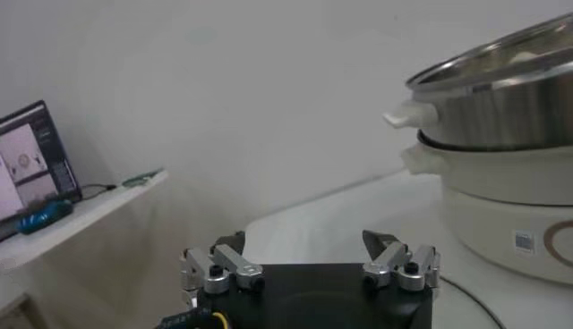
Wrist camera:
Length of the handle at (414, 114) (longest side)? Tell me briefly.
Somewhere around 6 centimeters.
Which is further off, the laptop at (38, 181) or the handle at (414, 114)? Answer in a sentence.
The more distant is the laptop.
